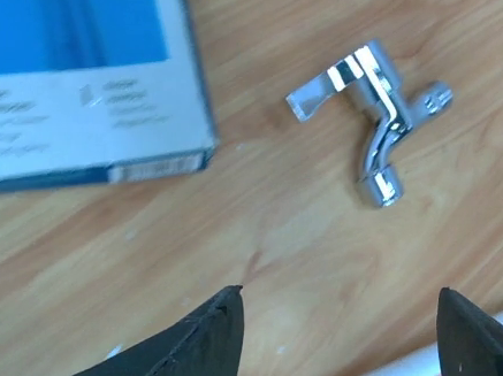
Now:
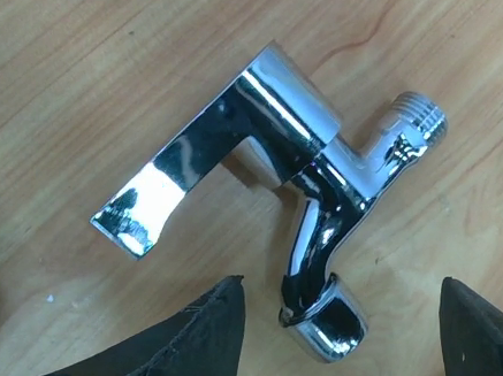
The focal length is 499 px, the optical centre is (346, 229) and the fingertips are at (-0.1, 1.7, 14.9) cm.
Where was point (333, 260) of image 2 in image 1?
[389, 156]
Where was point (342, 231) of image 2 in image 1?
[398, 137]
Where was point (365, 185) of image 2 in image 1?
[410, 119]
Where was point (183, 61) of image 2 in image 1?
[321, 45]
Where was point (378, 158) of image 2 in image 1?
[418, 106]
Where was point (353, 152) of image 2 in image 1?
[407, 100]
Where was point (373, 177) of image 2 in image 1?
[414, 116]
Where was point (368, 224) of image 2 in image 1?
[404, 150]
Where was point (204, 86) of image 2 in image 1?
[331, 58]
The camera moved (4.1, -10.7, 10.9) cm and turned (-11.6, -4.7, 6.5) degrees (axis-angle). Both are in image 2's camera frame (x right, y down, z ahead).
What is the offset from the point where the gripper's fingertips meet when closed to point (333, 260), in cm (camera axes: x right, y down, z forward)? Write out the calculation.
Match in image 1: (389, 156)
Lens distortion: small
With the camera's turn undone = (389, 156) rotated by (11.6, 4.7, -6.5) degrees = (419, 40)
Parallax in y = 40 - 260 = -220 px
Pixels from centre = 40 - 229 = -189 px
Depth = (focal length · move down - pixels from centre · move ahead) / parallax = (499 · (-10.7) - (-189) · 10.9) / (-220) = (-5339.3 - (-2060.1)) / (-220) = -3279.2 / (-220) = 14.9 cm
Right of the camera = (x - centre x) · depth / focal length = (333 - 346) · 14.9 / 499 = -0.4 cm
Down from the camera = (y - centre y) · depth / focal length = (260 - 229) · 14.9 / 499 = 0.9 cm
Offset = (right, down, depth) - fingertips = (-0.4, 0.9, 14.9) - (-0.1, 1.7, 14.9) = (-0.3, -0.8, 0.0) cm
Between the fingers? maybe
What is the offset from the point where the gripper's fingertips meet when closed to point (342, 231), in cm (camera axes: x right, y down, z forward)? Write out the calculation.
Match in image 1: (398, 137)
Lens distortion: small
With the camera's turn undone = (398, 137) rotated by (11.6, 4.7, -6.5) degrees = (427, 17)
Parallax in y = 17 - 231 = -214 px
Pixels from centre = 17 - 229 = -212 px
Depth = (focal length · move down - pixels from centre · move ahead) / parallax = (499 · (-10.7) - (-212) · 10.9) / (-214) = (-5339.3 - (-2310.8)) / (-214) = -3028.5 / (-214) = 14.2 cm
Right of the camera = (x - centre x) · depth / focal length = (342 - 346) · 14.2 / 499 = -0.1 cm
Down from the camera = (y - centre y) · depth / focal length = (231 - 229) · 14.2 / 499 = 0.1 cm
Offset = (right, down, depth) - fingertips = (-0.1, 0.1, 14.2) - (-0.1, 1.7, 14.9) = (0.0, -1.6, -0.7) cm
Between the fingers? maybe
